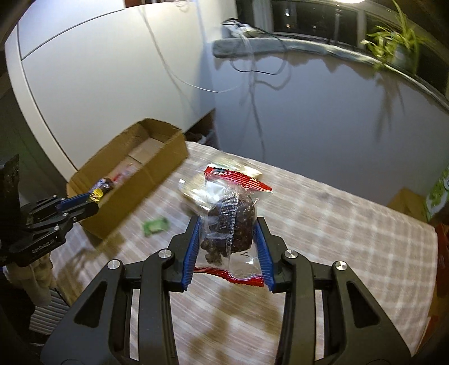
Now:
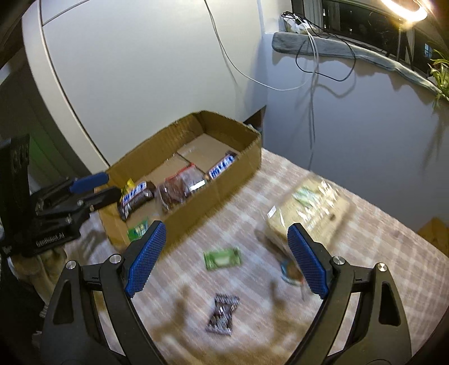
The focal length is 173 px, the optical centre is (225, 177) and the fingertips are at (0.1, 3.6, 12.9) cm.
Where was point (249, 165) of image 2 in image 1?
[174, 154]
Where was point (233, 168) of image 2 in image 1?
[159, 156]
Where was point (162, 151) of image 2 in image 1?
[116, 154]
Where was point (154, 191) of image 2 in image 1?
[110, 184]
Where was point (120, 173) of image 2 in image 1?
[87, 175]
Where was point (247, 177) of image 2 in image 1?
[176, 165]
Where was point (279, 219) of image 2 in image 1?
[187, 187]
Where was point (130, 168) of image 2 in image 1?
[94, 170]
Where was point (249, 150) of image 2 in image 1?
[171, 141]
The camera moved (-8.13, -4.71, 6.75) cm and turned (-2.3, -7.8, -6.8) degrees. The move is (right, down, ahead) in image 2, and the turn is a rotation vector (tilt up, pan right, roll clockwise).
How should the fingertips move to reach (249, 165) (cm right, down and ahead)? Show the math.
In image 1: (174, 154)
Lens distortion: small
Without the rotation = (174, 154) rotated by (2.3, 7.8, 6.8) degrees = (202, 143)
Disparity in x = 202 − 249 = -47 px
Pixels from centre = 202 − 225 = -23 px
Depth = (focal length × move right − pixels from centre × move ahead) ÷ disparity = (173 × (-8.13) − (-23) × 6.75) ÷ (-47) = (-1406.49 − (-155.25)) ÷ (-47) = -1251.24 ÷ (-47) = 26.6 cm
Right of the camera = (x − centre x) × depth ÷ focal length = (249 − 225) × 26.6 ÷ 173 = 3.7 cm
Down from the camera = (y − centre y) × depth ÷ focal length = (165 − 177) × 26.6 ÷ 173 = -1.8 cm
Offset = (right, down, depth) − fingertips = (3.7, -1.8, 26.6) − (0.1, 3.6, 12.9) = (3.6, -5.4, 13.7) cm
Between the fingers? no
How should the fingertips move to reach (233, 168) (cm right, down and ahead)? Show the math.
In image 1: (159, 156)
Lens distortion: too large to triangulate
Estimated depth ≈ 22.9 cm
Right of the camera = (x − centre x) × depth ÷ focal length = (233 − 225) × 22.9 ÷ 173 = 1.1 cm
Down from the camera = (y − centre y) × depth ÷ focal length = (168 − 177) × 22.9 ÷ 173 = -1.2 cm
Offset = (right, down, depth) − fingertips = (1.1, -1.2, 22.9) − (0.1, 3.6, 12.9) = (1.0, -4.8, 10.0) cm
Between the fingers? no
